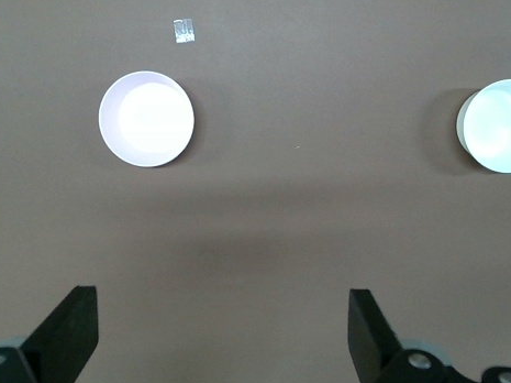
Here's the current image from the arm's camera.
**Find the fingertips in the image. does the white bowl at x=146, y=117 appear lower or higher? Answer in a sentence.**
In the image, the white bowl at x=146, y=117 appears higher than the fingertips.

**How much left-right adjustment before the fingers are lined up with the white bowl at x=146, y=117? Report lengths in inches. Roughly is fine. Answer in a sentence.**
Relative to the jaws, the side-to-side position of the white bowl at x=146, y=117 is 5 in left.

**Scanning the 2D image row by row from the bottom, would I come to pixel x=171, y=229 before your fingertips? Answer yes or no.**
No.

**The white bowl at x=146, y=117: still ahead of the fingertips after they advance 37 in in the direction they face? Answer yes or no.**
No.

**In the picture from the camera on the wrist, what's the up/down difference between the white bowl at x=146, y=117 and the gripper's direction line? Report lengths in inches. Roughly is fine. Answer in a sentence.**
The up/down offset of the white bowl at x=146, y=117 from the tool axis, in the end effector's frame, is 2 in up.

